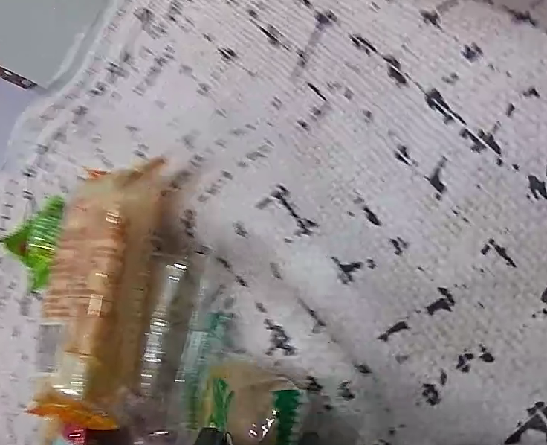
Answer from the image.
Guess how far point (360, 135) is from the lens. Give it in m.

about 0.178 m

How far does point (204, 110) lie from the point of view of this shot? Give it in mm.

about 241 mm

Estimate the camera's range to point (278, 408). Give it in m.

about 0.124 m

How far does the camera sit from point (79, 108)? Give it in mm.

about 320 mm

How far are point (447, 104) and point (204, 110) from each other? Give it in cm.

about 11.9 cm

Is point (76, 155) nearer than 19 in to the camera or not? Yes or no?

yes

